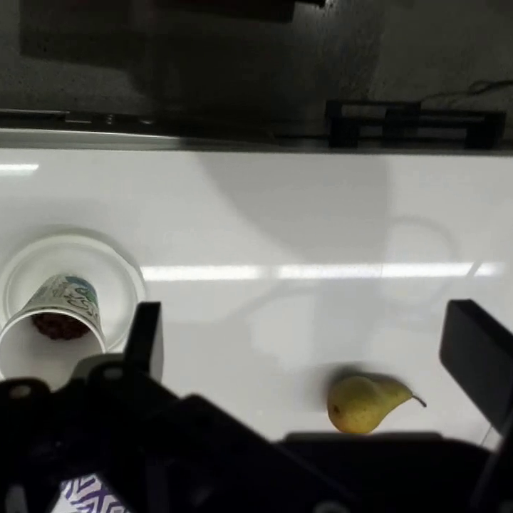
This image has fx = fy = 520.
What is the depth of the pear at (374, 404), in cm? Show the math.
Real size ≈ 5.3 cm
Edge pixels: (362, 376), (381, 420)
Apparent size = √((381 − 362)² + (420 − 376)²) = 48 px
Depth = focal length × real size / apparent size = 520 × 5.3 / 48 = 57.4 cm
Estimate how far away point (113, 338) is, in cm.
55.8
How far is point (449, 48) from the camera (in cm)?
141.5
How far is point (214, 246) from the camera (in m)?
0.544
